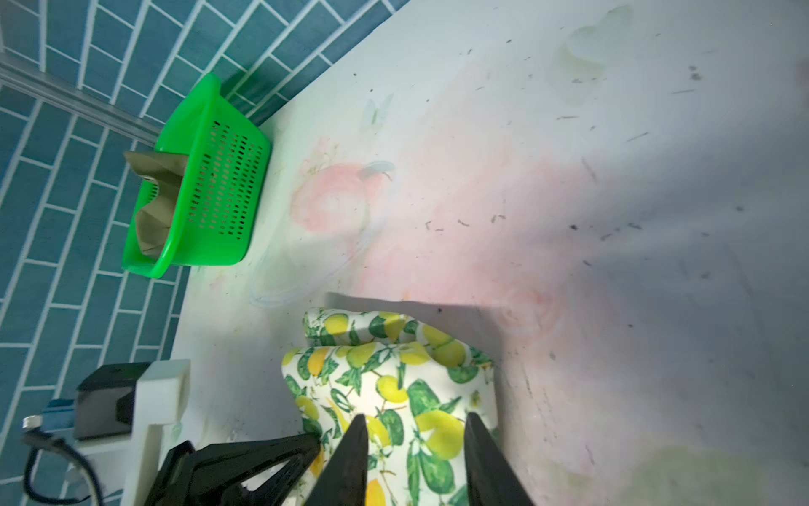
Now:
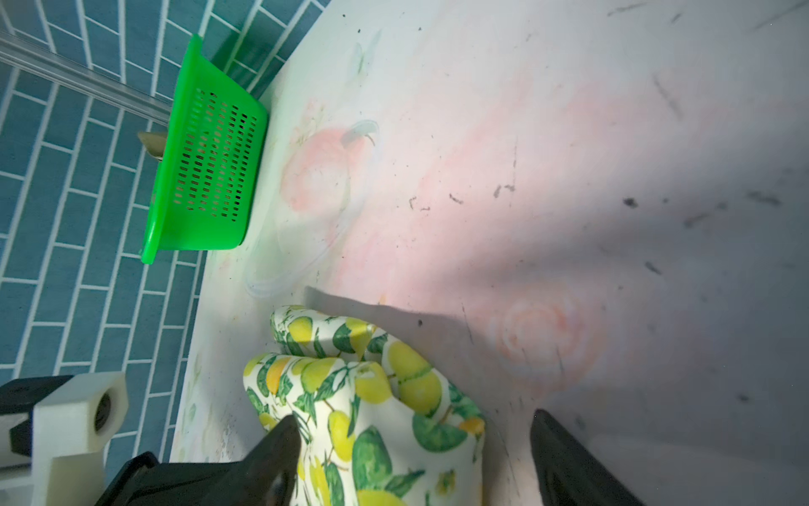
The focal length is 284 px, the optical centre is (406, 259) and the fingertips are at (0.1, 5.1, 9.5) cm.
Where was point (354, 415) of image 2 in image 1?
[401, 375]
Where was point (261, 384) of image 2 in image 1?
[301, 369]
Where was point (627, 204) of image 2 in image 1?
[572, 228]
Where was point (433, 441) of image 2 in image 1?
[462, 378]
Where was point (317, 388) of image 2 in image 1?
[364, 363]
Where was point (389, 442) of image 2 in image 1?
[433, 386]
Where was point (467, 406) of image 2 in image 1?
[483, 359]
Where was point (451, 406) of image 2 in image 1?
[472, 360]
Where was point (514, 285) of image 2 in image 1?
[508, 278]
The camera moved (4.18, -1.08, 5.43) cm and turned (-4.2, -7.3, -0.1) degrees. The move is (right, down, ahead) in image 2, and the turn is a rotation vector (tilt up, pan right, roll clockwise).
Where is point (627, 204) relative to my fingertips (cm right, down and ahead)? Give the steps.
Match in image 1: (572, 228)
Lens distortion: small
With the camera's turn undone = (572, 228) rotated by (4.2, 7.3, 0.1) degrees = (627, 203)
Disparity in y = 203 − 204 = -1 px, too small to triangulate
Estimated depth ≈ 9.1 cm
Right of the camera = (x − centre x) × depth ÷ focal length = (627 − 406) × 9.1 ÷ 284 = 7.1 cm
Down from the camera = (y − centre y) × depth ÷ focal length = (204 − 259) × 9.1 ÷ 284 = -1.8 cm
Offset = (right, down, depth) − fingertips = (7.1, -1.8, 9.1) − (0.1, 5.1, 9.5) = (7.0, -6.9, -0.4) cm
Between the fingers? no
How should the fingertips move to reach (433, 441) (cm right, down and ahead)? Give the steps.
Match in image 1: (462, 378)
Lens distortion: small
With the camera's turn undone = (462, 378) rotated by (4.2, 7.3, 0.1) degrees = (498, 358)
Disparity in y = 358 − 441 = -83 px
Pixels from centre = 358 − 259 = 99 px
Depth = (focal length × move down − pixels from centre × move ahead) ÷ disparity = (284 × (-1.08) − 99 × 5.43) ÷ (-83) = (-306.72 − 537.57) ÷ (-83) = -844.29 ÷ (-83) = 10.2 cm
Right of the camera ≈ 1.0 cm
Down from the camera ≈ 6.1 cm
Offset = (right, down, depth) − fingertips = (1.0, 6.1, 10.2) − (0.1, 5.1, 9.5) = (0.9, 1.0, 0.7) cm
Between the fingers? maybe
